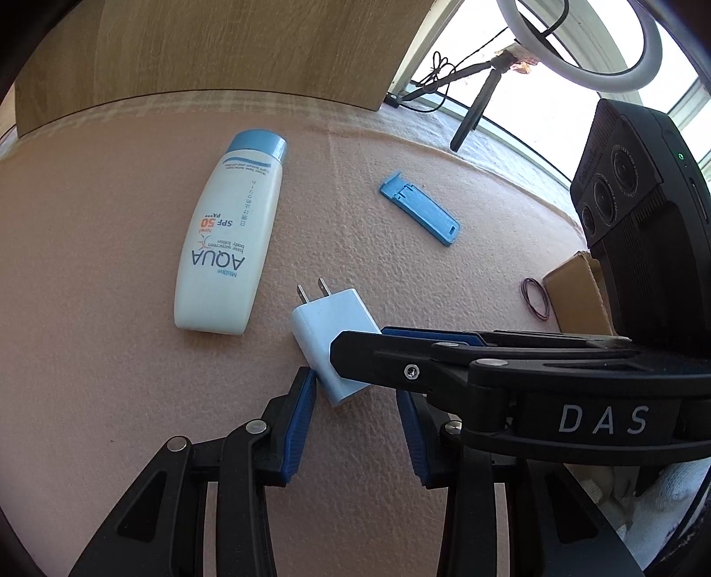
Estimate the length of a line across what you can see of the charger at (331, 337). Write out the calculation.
Actual span ≈ 3.6 cm
Opposite edges: (303, 353), (371, 315)
Span in the image = √((371 - 303)² + (353 - 315)²) = 78 px
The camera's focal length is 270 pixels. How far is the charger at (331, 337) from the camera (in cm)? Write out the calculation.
Distance = focal length · actual span / span in the image = 270 · 3.6 / 78 = 12.5 cm
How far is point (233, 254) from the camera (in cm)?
11.9
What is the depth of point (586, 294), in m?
0.215
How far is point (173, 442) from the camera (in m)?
0.062
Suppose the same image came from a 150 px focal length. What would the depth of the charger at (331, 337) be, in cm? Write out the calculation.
Distance = focal length · actual span / span in the image = 150 · 3.6 / 78 = 6.9 cm
